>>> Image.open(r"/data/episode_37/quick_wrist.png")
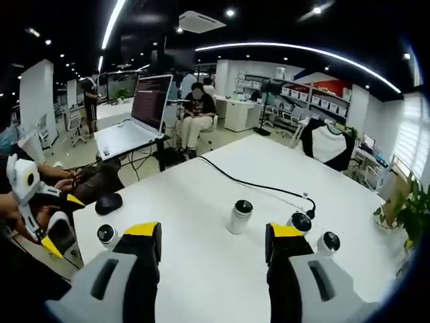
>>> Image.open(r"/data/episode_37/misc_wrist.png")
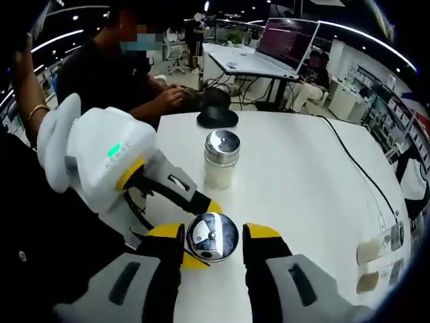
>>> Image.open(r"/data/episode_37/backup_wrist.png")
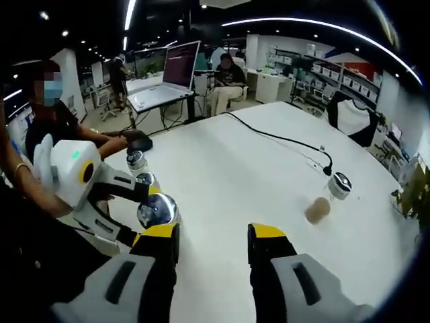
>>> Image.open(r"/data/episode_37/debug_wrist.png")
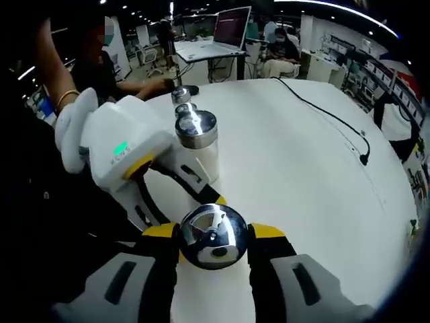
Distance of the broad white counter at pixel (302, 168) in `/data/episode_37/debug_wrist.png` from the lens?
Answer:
26.1 cm
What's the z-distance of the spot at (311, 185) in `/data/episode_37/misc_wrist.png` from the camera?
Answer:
23.7 cm
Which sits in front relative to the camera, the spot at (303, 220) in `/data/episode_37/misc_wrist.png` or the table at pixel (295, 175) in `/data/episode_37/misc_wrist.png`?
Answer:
The spot at (303, 220) in `/data/episode_37/misc_wrist.png`
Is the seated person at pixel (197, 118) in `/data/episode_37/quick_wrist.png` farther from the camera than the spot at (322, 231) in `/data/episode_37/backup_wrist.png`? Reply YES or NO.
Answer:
YES
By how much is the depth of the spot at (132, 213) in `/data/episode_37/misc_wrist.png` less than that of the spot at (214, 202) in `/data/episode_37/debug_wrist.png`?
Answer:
4.8 cm
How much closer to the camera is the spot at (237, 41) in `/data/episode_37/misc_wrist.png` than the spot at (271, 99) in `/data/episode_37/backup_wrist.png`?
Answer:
99.9 cm
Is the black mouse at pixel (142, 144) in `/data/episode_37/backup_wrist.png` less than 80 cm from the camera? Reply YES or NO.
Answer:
YES
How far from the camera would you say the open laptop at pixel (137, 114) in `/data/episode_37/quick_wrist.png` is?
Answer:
61.1 cm
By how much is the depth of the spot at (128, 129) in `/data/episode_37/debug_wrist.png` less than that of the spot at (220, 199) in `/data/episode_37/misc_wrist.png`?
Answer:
14.9 cm
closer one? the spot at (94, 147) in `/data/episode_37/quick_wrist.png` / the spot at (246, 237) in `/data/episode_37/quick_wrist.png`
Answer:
The spot at (246, 237) in `/data/episode_37/quick_wrist.png`
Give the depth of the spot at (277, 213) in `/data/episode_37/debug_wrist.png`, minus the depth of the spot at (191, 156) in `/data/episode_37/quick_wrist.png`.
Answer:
-183.5 cm
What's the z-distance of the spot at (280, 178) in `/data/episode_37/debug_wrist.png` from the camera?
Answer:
25.2 cm
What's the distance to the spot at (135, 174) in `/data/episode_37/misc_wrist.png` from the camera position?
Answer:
7.5 cm
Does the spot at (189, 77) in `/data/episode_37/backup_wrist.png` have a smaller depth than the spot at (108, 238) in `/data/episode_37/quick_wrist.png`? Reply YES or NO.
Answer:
NO
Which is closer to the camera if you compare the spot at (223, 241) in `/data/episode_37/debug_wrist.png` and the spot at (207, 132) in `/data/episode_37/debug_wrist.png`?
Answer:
The spot at (223, 241) in `/data/episode_37/debug_wrist.png`
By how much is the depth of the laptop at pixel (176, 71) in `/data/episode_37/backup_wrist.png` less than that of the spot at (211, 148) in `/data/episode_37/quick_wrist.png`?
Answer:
187.2 cm
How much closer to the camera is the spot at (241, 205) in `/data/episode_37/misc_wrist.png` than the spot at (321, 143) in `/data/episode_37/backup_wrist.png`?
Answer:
30.0 cm
